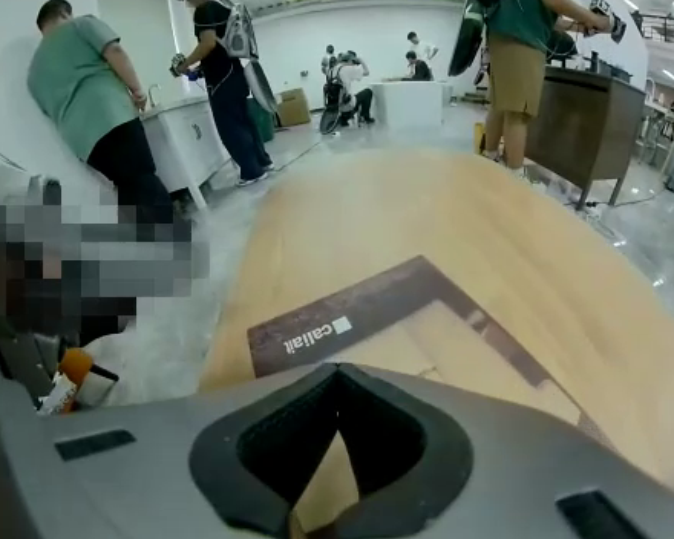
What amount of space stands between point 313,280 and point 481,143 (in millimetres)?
1752

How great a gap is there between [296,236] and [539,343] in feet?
0.961

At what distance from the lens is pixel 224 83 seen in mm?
1289

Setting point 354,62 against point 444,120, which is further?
point 444,120

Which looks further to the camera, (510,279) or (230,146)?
(230,146)

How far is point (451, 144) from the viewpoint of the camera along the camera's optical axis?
6.350ft

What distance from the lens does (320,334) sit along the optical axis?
7.75 inches

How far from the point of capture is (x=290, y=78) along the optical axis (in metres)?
4.120

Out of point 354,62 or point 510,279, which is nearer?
point 510,279

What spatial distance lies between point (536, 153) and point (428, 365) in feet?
5.685

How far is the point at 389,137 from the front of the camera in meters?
2.322

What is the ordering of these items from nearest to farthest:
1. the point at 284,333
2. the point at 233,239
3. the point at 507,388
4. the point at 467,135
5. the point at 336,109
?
the point at 507,388
the point at 284,333
the point at 233,239
the point at 467,135
the point at 336,109

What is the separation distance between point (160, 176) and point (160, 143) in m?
0.263

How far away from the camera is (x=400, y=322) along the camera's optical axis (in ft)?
0.637

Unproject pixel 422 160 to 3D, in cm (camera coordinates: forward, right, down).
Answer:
(45.9, 19.0, -24.0)

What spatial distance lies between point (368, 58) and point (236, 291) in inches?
235.06

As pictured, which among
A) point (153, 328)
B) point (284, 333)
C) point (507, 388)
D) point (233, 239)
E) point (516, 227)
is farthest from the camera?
point (233, 239)

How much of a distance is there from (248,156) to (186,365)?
1.634m

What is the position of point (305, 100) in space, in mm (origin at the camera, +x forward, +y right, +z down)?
(3599, -585, -3124)

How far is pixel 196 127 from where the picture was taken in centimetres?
145.7

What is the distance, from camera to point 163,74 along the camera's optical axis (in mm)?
1693

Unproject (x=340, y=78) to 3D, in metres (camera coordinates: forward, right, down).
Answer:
(2.413, 0.054, -2.461)

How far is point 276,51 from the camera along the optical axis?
363.3 centimetres
